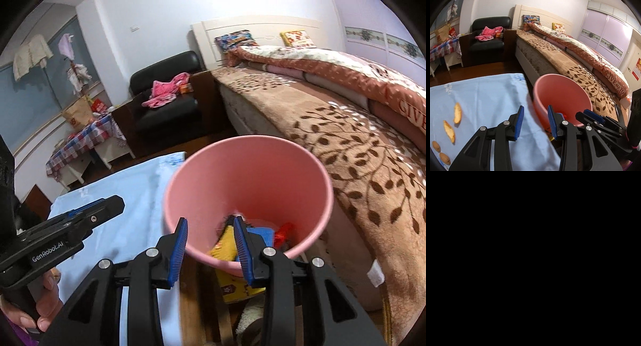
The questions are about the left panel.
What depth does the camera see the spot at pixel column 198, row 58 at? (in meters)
Looks like 1.370m.
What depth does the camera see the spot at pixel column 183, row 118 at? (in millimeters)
Roughly 1220mm from the viewpoint.
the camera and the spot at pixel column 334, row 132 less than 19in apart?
yep
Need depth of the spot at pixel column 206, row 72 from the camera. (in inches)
It's roughly 40.3in from the lens.
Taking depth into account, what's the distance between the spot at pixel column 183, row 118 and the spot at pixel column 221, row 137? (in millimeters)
The distance is about 340mm.
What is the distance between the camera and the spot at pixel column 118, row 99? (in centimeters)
Somewhere near 155.3cm.
